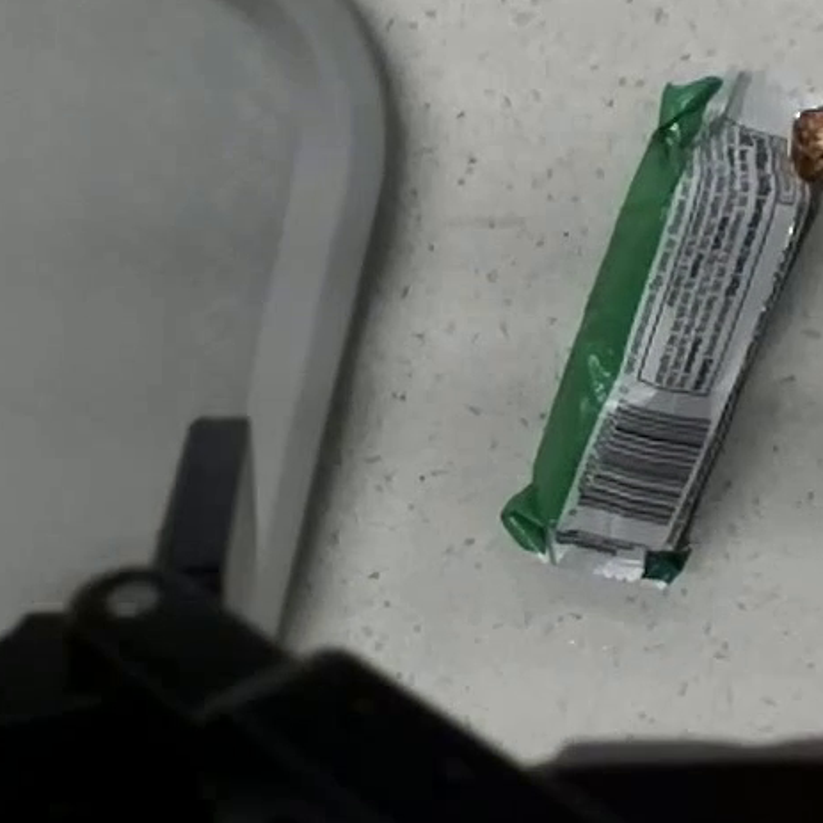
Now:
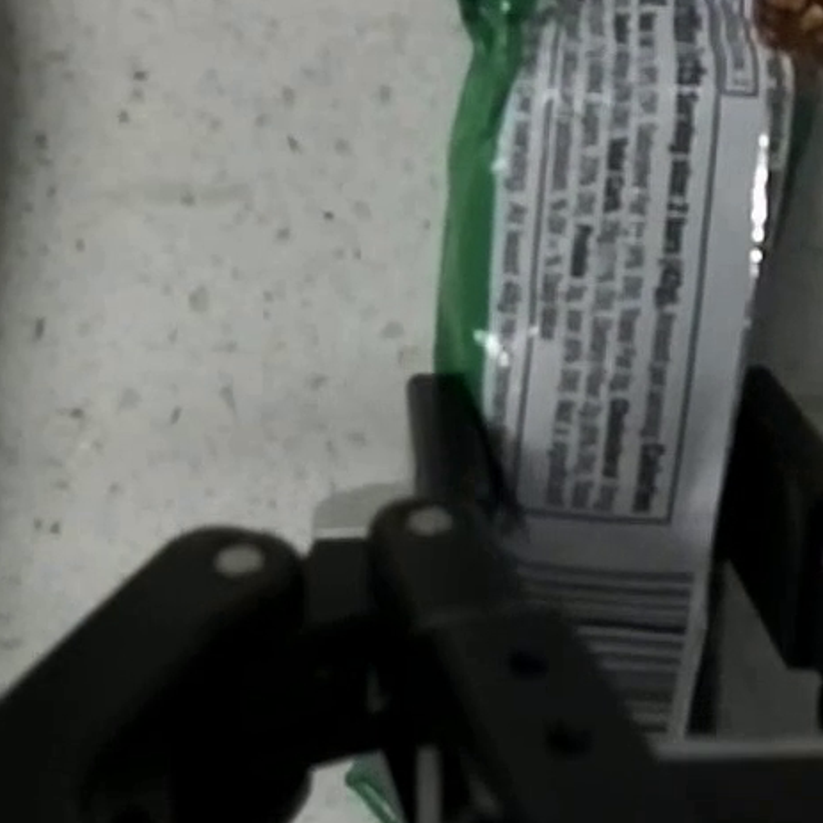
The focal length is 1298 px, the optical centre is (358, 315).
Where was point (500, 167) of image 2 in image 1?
[668, 222]
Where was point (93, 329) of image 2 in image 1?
[434, 292]
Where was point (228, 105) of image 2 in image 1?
[517, 177]
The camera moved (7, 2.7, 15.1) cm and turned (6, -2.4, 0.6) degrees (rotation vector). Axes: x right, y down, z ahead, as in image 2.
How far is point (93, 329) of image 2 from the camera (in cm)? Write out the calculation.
In image 1: (434, 292)
Lens distortion: small
Without the rotation = (434, 292) rotated by (-6, 2.4, -0.6) degrees = (490, 427)
Shift in x = 490 - 93 = 397 px
Pixels from centre = 490 - 358 = 132 px
Depth = (focal length · move right - pixels from centre · move ahead) / shift = (1298 · 7 - 132 · 15.1) / 397 = (9086 - 1993.2) / 397 = 7092.8 / 397 = 17.9 cm
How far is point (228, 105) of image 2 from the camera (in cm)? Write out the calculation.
In image 1: (517, 177)
Lens distortion: small
Without the rotation = (517, 177) rotated by (-6, 2.4, -0.6) degrees = (571, 311)
Shift in x = 571 - 228 = 343 px
Pixels from centre = 571 - 358 = 213 px
Depth = (focal length · move right - pixels from centre · move ahead) / shift = (1298 · 7 - 213 · 15.1) / 343 = (9086 - 3216.3) / 343 = 5869.7 / 343 = 17.1 cm
